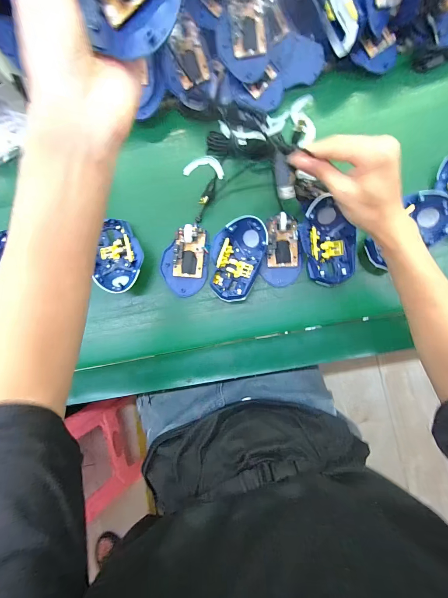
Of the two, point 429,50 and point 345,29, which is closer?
point 345,29

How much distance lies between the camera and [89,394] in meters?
0.439

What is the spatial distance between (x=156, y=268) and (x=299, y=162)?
0.256 meters

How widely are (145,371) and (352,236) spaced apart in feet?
1.177

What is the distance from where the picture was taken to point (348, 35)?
1.258 feet

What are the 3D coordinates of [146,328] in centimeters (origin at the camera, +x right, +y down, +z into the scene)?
(-12.0, 4.6, 43.6)

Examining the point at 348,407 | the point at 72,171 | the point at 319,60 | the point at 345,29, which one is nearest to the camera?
the point at 72,171

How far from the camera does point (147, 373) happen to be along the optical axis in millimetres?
429

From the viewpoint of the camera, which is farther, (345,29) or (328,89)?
(328,89)

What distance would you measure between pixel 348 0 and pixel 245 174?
0.246 meters

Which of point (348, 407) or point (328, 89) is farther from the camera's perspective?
point (348, 407)

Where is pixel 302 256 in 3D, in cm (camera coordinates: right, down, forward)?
(11.7, -6.4, 42.0)

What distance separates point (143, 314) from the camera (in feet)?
1.444

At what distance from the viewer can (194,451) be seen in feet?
1.380

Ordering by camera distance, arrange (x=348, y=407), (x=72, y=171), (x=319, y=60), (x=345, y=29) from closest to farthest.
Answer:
(x=72, y=171) → (x=345, y=29) → (x=319, y=60) → (x=348, y=407)

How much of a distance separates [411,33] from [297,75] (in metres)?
0.178

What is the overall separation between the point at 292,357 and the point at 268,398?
0.106 metres

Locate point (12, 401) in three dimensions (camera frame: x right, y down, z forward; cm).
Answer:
(-15.8, 7.7, 21.1)

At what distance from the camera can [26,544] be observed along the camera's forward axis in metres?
0.161

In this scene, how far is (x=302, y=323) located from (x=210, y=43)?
42.2 centimetres

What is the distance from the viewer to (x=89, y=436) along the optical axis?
45.18 inches

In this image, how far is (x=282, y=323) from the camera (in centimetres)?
42.3

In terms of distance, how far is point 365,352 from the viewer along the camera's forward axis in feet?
1.327
